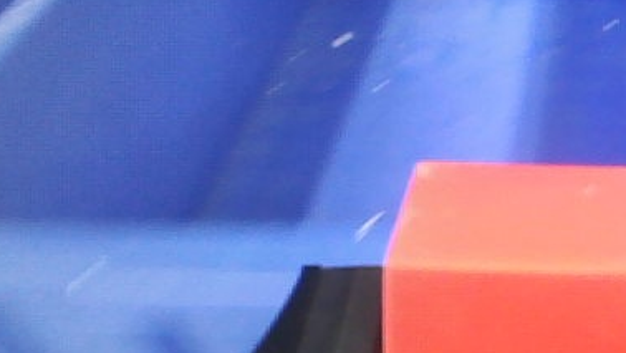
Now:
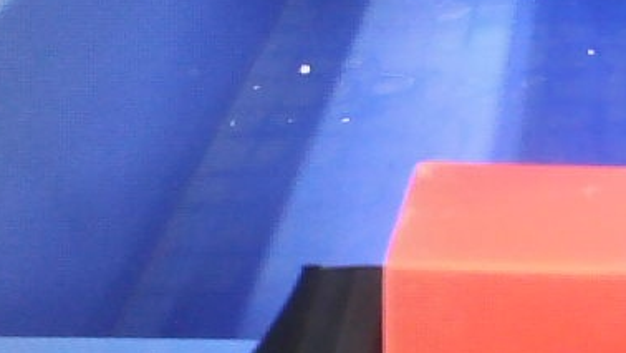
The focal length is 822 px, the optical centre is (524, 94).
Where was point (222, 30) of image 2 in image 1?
[266, 2]
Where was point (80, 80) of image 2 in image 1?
[144, 40]
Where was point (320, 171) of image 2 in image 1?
[357, 132]
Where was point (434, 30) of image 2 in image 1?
[462, 5]
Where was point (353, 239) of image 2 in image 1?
[389, 193]
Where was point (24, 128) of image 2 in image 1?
[97, 80]
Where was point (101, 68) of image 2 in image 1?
[162, 31]
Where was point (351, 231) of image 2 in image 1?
[387, 185]
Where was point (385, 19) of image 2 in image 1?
out of view
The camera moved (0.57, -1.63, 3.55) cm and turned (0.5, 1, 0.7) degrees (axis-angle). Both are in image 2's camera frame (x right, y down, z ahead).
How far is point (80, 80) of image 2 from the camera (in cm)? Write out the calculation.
Match in image 1: (144, 40)
Lens distortion: small
Corrected for the turn = (144, 40) rotated by (-0.5, -1, -0.7) degrees = (126, 52)
Shift in x = 126 - 80 = 46 px
Pixels from centre = 126 - 524 = -398 px
Depth = (focal length * move right - pixels from centre * move ahead) / shift = (822 * 0.57 - (-398) * 3.55) / 46 = (468.54 - (-1412.9)) / 46 = 1881.44 / 46 = 40.9 cm
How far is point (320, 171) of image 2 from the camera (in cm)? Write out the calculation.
Match in image 1: (357, 132)
Lens distortion: small
Corrected for the turn = (357, 132) rotated by (-0.5, -1, -0.7) degrees = (342, 141)
Shift in y = 141 - 171 = -30 px
Pixels from centre = 141 - 94 = 47 px
Depth = (focal length * move down - pixels from centre * move ahead) / shift = (822 * (-1.63) - 47 * 3.55) / (-30) = (-1339.86 - 166.85) / (-30) = -1506.71 / (-30) = 50.2 cm
